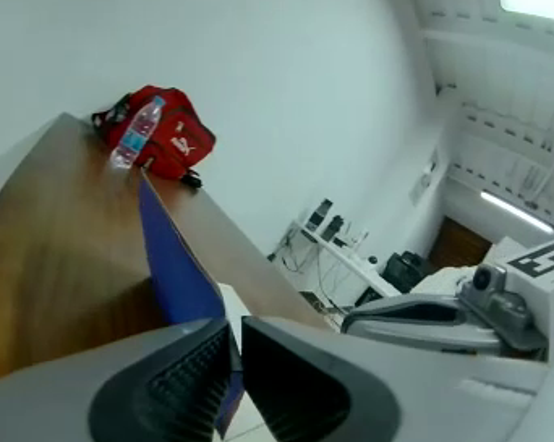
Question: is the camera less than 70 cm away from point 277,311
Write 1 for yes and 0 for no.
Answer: 1

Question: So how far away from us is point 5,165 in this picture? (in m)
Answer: Looks like 0.543 m.

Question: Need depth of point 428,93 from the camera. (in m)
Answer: About 2.252 m.

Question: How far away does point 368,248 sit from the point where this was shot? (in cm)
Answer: About 246.3 cm from the camera.

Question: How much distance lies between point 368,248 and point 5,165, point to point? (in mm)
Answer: Approximately 2741 mm.

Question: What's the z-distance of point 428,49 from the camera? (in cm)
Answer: Approximately 189.7 cm.

